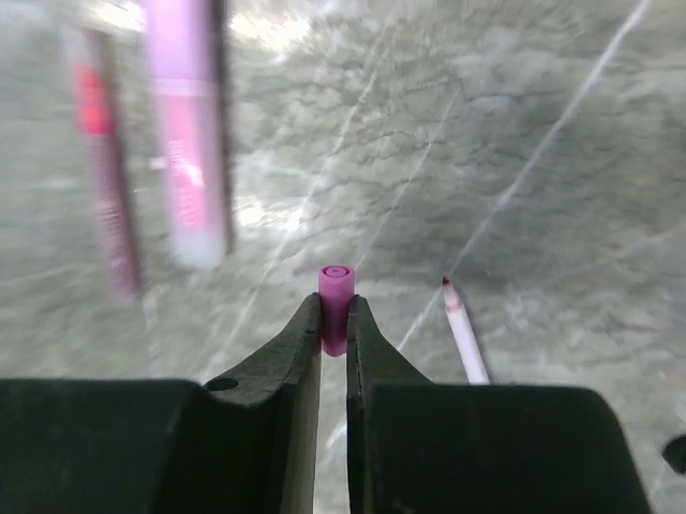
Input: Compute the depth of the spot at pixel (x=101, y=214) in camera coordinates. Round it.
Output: about 19 centimetres
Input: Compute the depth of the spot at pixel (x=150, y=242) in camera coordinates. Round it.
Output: about 20 centimetres
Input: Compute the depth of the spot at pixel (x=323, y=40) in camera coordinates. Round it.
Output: about 16 centimetres
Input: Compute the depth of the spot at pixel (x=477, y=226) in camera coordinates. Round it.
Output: about 19 centimetres
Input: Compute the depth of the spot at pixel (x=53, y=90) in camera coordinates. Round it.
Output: about 17 centimetres
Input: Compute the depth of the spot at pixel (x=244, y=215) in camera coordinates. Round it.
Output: about 19 centimetres
